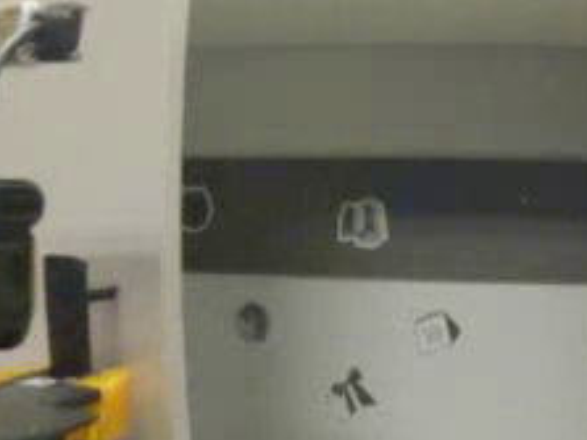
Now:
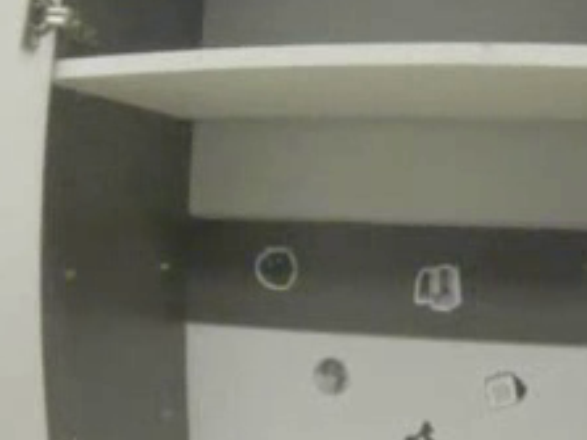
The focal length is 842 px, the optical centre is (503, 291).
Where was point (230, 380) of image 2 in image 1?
[146, 329]
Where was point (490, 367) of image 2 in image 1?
[421, 307]
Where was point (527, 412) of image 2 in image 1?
[461, 355]
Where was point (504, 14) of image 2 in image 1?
out of view
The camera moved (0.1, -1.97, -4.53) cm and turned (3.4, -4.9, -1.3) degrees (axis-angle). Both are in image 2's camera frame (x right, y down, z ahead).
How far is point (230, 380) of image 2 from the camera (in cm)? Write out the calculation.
In image 1: (146, 329)
Lens distortion: too large to triangulate
Estimated depth ≈ 83.5 cm
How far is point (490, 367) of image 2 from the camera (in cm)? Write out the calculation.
In image 1: (421, 307)
Lens distortion: too large to triangulate
Estimated depth ≈ 81.9 cm
